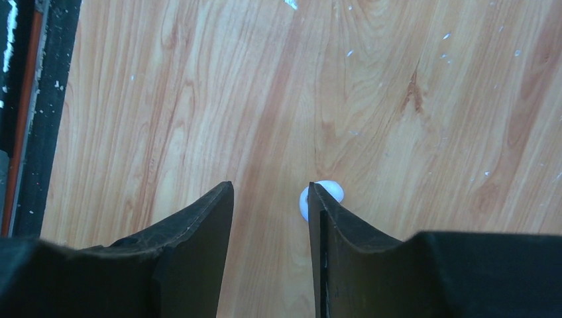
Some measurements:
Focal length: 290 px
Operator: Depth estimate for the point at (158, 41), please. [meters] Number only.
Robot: 0.167
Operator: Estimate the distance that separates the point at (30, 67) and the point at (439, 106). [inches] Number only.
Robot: 9.9
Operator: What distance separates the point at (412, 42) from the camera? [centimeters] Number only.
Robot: 16.0
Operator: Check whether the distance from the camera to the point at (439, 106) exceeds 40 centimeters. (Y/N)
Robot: N
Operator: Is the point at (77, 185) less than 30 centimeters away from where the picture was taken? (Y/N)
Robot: Y
